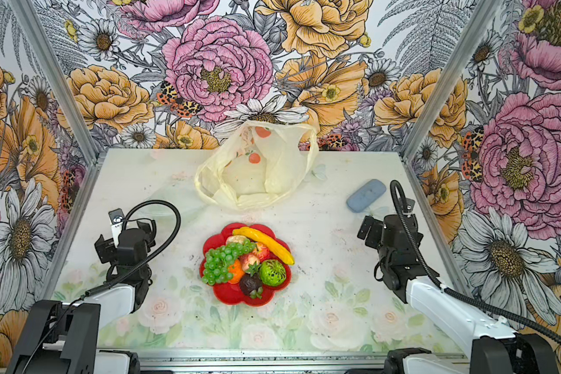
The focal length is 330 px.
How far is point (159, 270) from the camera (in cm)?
94.5
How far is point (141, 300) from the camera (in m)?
0.691
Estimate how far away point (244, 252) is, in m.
0.876
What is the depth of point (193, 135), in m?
1.216
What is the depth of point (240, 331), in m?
0.841
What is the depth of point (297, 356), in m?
0.823
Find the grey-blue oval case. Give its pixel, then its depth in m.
(363, 198), 1.068 m
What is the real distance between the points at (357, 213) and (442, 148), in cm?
35.3
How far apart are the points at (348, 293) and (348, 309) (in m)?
0.044
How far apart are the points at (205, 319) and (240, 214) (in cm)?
33.9
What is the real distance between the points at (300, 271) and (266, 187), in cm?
29.9
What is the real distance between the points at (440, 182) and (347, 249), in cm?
40.9
